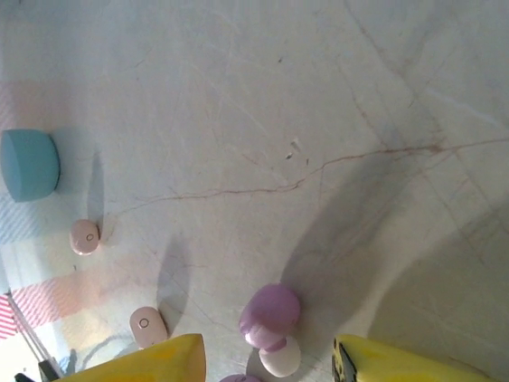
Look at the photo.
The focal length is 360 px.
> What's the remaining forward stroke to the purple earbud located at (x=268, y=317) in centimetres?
0.7
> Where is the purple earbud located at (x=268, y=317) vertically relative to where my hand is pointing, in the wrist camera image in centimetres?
up: 0.6
